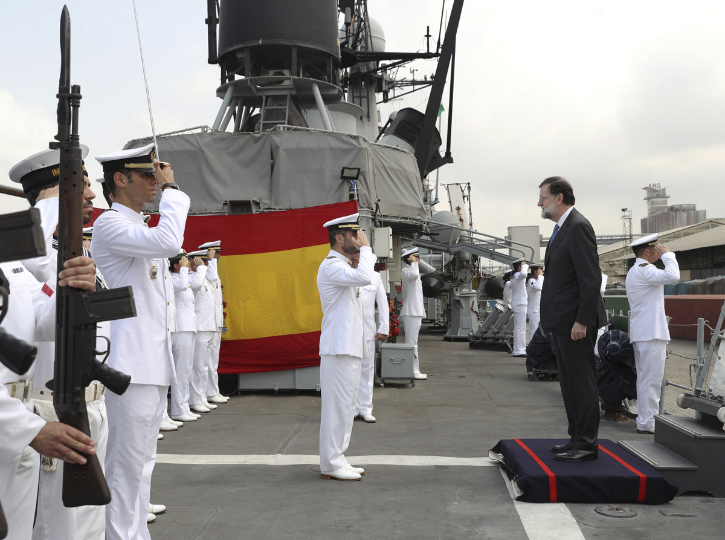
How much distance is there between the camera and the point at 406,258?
39.3 ft

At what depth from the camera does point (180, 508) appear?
13.9ft

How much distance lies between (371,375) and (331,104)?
7.15 meters

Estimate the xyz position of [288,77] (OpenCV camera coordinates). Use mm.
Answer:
(-1410, -3661, 11789)

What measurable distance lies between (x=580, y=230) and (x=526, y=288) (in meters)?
10.9

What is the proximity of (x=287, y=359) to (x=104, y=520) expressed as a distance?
637cm

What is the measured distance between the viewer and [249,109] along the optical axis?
42.5 ft

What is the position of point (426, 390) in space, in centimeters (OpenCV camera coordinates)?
(100, 188, 964)

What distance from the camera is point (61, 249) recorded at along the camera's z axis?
2.12 m

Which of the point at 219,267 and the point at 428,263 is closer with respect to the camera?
the point at 219,267

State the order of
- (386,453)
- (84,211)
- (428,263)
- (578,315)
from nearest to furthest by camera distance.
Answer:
(84,211) → (578,315) → (386,453) → (428,263)

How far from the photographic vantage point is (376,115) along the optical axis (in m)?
21.8

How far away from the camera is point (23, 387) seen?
2141mm

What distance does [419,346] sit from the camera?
17.3 metres

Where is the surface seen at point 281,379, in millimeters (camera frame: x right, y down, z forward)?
(-1212, 1631, 9227)

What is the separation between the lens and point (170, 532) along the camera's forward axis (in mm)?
3807

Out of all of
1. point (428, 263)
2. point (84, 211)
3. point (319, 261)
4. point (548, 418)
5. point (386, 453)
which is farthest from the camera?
point (428, 263)

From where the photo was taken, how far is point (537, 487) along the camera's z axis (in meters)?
4.23

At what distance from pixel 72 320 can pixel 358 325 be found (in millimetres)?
3352

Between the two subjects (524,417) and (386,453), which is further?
(524,417)

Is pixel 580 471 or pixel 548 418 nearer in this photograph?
pixel 580 471

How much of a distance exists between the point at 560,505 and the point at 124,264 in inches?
125

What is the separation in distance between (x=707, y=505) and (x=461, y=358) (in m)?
10.1
